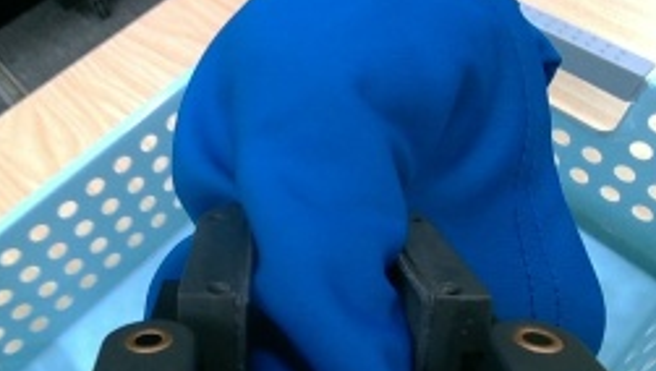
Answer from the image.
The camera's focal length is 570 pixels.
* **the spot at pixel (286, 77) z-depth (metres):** 0.091
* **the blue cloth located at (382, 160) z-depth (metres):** 0.086
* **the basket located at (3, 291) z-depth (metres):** 0.223
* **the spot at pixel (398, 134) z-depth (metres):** 0.090
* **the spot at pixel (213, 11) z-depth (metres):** 0.386
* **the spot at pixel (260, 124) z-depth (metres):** 0.087
